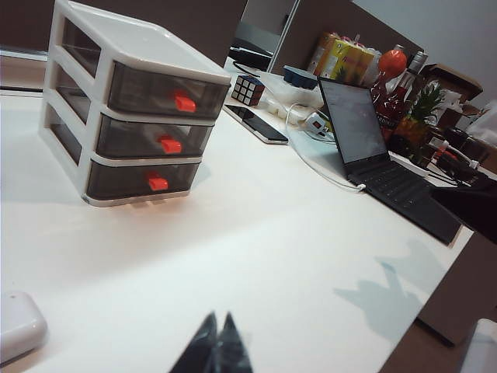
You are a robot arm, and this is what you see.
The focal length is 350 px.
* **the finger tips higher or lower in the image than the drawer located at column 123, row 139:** lower
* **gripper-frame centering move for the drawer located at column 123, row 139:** 0.119m left / 0.044m down
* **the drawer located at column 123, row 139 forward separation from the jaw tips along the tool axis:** 0.252m
